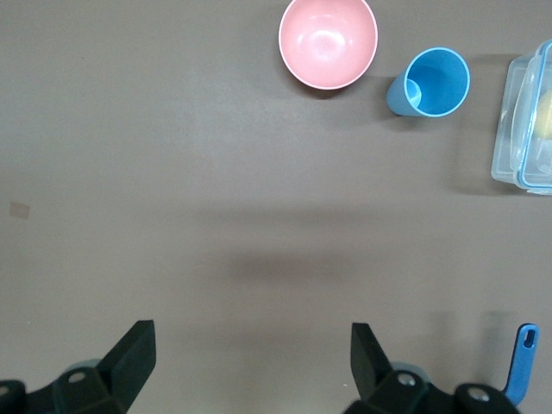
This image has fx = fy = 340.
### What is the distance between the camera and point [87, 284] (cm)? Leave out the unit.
55.1

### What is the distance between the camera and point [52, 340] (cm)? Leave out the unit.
56.6

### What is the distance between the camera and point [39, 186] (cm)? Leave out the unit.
52.3

